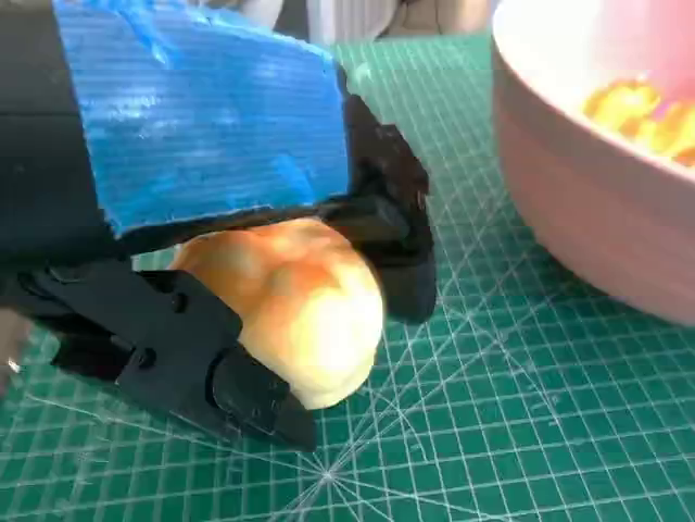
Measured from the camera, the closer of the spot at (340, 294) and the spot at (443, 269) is the spot at (340, 294).
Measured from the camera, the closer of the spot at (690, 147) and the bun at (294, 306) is the bun at (294, 306).
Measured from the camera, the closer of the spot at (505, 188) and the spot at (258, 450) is the spot at (258, 450).
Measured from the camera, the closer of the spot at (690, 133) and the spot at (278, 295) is the spot at (278, 295).
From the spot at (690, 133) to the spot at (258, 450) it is 9.4 in.
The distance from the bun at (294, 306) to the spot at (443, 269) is 4.9 in.
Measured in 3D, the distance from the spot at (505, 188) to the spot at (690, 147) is 3.4 in.
